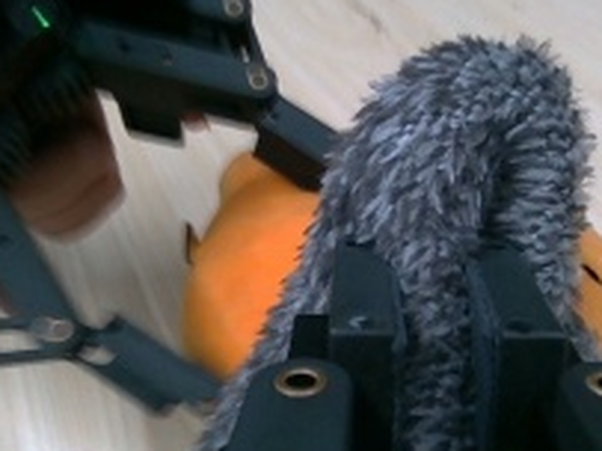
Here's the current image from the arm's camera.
<question>From the camera's viewpoint, is pixel (470, 286) closer in than the plush located at (238, 283)? Return a boolean.</question>
<answer>true</answer>
<question>How far is pixel (395, 295) from where the picture was taken in cm?</question>
<answer>8.2 cm</answer>
<question>Distance of pixel (143, 221) from the lens in cm?</question>
<answer>30.1 cm</answer>
<question>Which is the more faraway one, pixel (567, 114) or pixel (339, 271)?</question>
<answer>pixel (567, 114)</answer>
<question>Which is closer to the camera if you compare pixel (490, 28) and pixel (473, 292)?</question>
<answer>pixel (473, 292)</answer>
<question>If you stretched a string from the plush located at (238, 283) straight to pixel (567, 114), how long would it be in cm?</question>
<answer>8.0 cm</answer>
<question>How far from pixel (470, 286) is pixel (490, 28) in cm?</question>
<answer>32.2 cm</answer>
